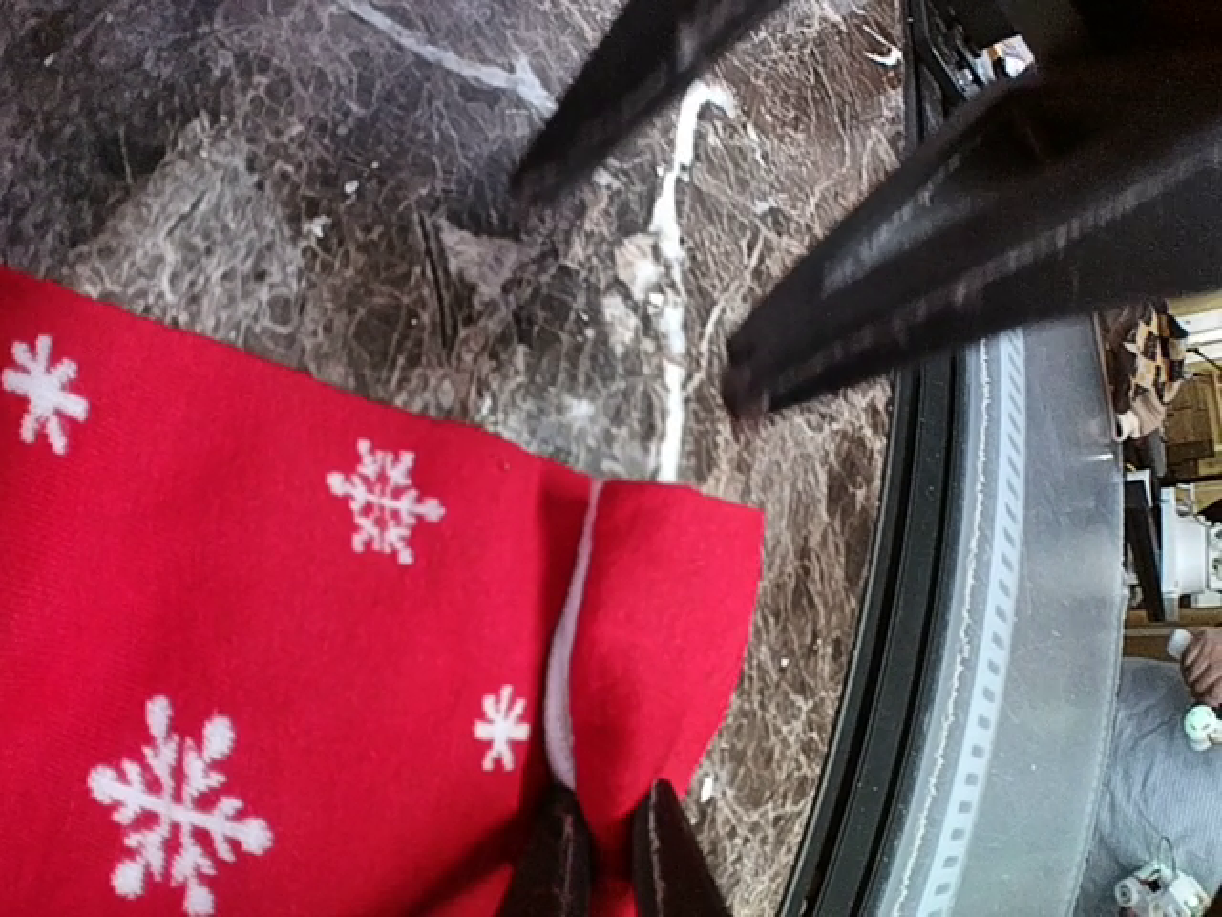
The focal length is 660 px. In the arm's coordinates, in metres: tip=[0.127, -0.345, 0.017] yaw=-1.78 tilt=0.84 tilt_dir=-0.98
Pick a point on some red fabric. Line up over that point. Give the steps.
Red fabric: pixel (193, 597)
Spot straight below the gripper: (568, 785)
Error right in the picture: about -0.056 m
Error up in the picture: about 0.033 m
Picture right, in the arm's axes = (cos(yaw), sin(yaw)) = (cos(-1.78), sin(-1.78)) = (-0.208, -0.978)
Picture up, in the arm's axes = (-sin(yaw), cos(yaw)) = (0.978, -0.208)
Move = error right * picture right + error up * picture up = -0.056 * (-0.208, -0.978) + 0.033 * (0.978, -0.208) = (0.044, 0.048) m
Goal = tip + move = (0.127, -0.345) + (0.044, 0.048) = (0.171, -0.297) m
Length of the move = sqrt(0.044^2 + 0.048^2) = 0.065 m
Lined up before the move (within 0.02 m)? 0.065 >= 0.02, so no
